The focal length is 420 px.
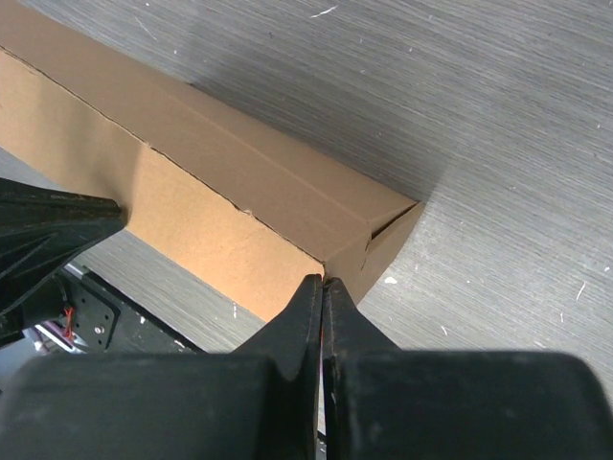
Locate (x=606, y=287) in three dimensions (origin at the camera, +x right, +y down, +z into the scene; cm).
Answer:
(23.4, 4.5, 30.7)

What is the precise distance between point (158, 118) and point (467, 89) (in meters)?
0.23

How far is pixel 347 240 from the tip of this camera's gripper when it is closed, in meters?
0.03

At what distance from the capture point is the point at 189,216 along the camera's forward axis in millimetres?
222

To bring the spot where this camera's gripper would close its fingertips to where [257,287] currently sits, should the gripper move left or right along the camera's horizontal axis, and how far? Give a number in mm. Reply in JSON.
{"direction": "left", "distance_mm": 30}

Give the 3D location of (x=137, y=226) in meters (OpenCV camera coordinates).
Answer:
(-0.095, -0.002, 0.239)

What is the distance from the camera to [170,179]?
22.2cm

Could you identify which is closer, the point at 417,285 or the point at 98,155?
the point at 98,155

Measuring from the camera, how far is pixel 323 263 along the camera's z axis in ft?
0.49

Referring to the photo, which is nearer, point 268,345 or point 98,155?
point 268,345

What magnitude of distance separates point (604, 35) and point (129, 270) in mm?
513

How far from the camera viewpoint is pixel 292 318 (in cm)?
10.0

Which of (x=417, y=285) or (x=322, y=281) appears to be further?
(x=417, y=285)

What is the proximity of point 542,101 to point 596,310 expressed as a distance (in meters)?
0.17

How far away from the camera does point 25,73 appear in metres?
0.24

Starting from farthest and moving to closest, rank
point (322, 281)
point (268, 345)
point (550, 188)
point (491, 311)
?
point (491, 311)
point (550, 188)
point (322, 281)
point (268, 345)

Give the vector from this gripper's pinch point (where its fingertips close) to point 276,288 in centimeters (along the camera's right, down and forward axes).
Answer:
(-2.0, 0.9, 5.7)

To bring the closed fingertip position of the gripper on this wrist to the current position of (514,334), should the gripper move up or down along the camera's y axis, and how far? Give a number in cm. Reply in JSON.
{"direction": "down", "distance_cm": 7.0}

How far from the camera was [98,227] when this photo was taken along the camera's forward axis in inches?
8.93

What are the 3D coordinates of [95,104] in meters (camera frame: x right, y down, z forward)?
(-0.106, -0.063, 0.215)

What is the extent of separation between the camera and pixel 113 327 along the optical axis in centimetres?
52.7

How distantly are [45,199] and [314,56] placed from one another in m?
0.25

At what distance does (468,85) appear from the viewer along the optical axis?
320 millimetres

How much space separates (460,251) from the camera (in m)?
0.35

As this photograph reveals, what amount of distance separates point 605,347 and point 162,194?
348mm

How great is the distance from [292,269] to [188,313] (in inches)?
12.57

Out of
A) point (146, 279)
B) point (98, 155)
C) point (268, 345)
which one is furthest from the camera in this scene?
point (146, 279)
